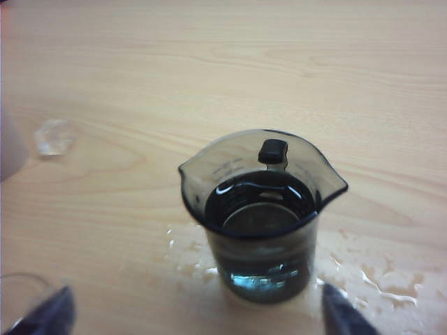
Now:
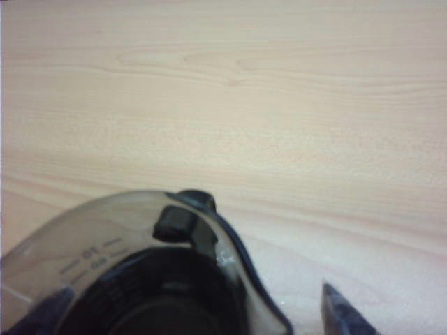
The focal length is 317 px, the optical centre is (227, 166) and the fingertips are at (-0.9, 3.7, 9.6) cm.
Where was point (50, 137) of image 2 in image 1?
[168, 108]
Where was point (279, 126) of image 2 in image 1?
[344, 109]
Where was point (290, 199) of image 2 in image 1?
[351, 159]
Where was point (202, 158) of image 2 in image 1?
[283, 128]
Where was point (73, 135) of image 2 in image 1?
[185, 107]
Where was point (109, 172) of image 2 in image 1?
[213, 134]
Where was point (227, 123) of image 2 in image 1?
[302, 105]
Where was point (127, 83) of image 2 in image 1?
[223, 71]
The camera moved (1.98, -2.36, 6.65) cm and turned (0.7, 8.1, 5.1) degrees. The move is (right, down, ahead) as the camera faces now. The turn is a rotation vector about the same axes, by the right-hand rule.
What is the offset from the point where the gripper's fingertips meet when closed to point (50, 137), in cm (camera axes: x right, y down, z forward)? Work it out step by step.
Same point in image 1: (168, 108)
Lens distortion: small
Without the rotation = (168, 108) rotated by (-0.7, -8.1, -5.1) degrees = (115, 118)
Parallax in x = 115 − 50 = 65 px
Pixels from centre = 115 − 227 = -112 px
Depth = (focal length × move right − pixels from centre × move ahead) / parallax = (317 × 1.98 − (-112) × 6.65) / 65 = (627.66 − (-744.8)) / 65 = 1372.46 / 65 = 21.1 cm
Right of the camera = (x − centre x) × depth / focal length = (50 − 227) × 21.1 / 317 = -11.8 cm
Down from the camera = (y − centre y) × depth / focal length = (137 − 166) × 21.1 / 317 = -1.9 cm
Offset = (right, down, depth) − fingertips = (-11.8, -1.9, 21.1) − (-0.9, 3.7, 9.6) = (-10.9, -5.6, 11.5) cm
Between the fingers? no
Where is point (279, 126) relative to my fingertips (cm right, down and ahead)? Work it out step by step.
Same point in image 1: (344, 109)
Lens distortion: small
Without the rotation = (344, 109) rotated by (-0.7, -8.1, -5.1) degrees = (290, 107)
Parallax in y = 107 − 126 = -19 px
Pixels from centre = 107 − 166 = -59 px
Depth = (focal length × move down − pixels from centre × move ahead) / parallax = (317 × (-2.36) − (-59) × 6.65) / (-19) = (-748.12 − (-392.35)) / (-19) = -355.77 / (-19) = 18.7 cm
Right of the camera = (x − centre x) × depth / focal length = (279 − 227) × 18.7 / 317 = 3.1 cm
Down from the camera = (y − centre y) × depth / focal length = (126 − 166) × 18.7 / 317 = -2.4 cm
Offset = (right, down, depth) − fingertips = (3.1, -2.4, 18.7) − (-0.9, 3.7, 9.6) = (4.0, -6.1, 9.1) cm
Between the fingers? no
